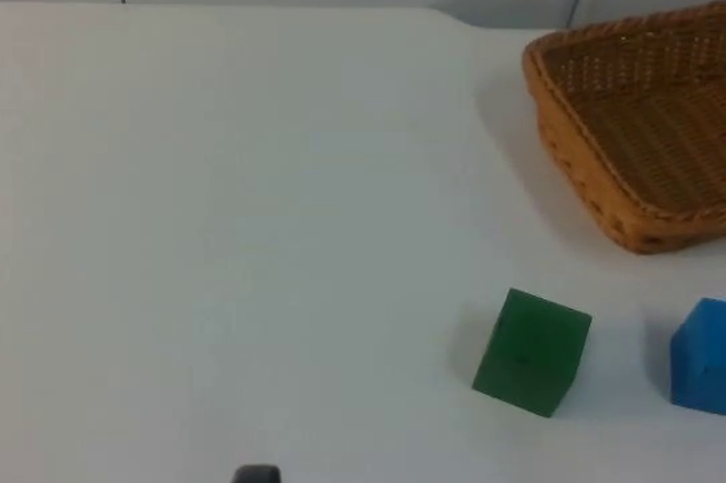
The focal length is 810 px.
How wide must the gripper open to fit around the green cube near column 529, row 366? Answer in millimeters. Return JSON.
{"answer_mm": 49}
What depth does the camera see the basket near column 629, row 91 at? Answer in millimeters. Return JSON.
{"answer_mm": 650}
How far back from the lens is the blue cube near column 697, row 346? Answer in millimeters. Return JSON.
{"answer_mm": 483}
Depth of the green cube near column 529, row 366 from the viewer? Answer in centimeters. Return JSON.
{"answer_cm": 46.2}
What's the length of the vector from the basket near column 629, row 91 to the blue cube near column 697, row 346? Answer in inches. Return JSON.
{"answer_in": 10.0}
